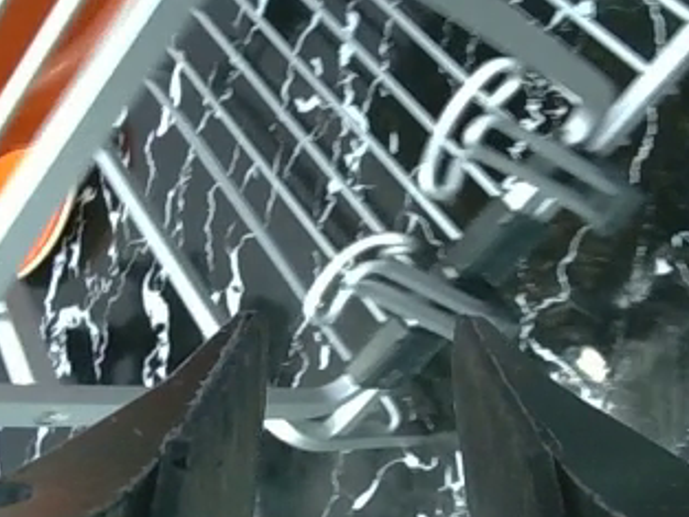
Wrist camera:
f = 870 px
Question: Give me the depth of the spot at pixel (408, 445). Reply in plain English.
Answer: Maybe 15.4 inches.

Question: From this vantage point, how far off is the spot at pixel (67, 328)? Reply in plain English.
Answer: Close to 21.8 inches.

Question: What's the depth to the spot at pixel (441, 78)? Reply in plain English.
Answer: Depth: 16.1 inches.

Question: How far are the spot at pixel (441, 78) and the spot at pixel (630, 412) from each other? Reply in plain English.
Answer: 6.9 inches or so.

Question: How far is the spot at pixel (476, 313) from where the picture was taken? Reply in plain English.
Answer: Somewhere near 11.6 inches.

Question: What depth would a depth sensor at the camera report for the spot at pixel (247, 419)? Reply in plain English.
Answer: 4.8 inches from the camera.

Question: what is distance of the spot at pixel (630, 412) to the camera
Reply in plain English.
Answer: Close to 13.3 inches.

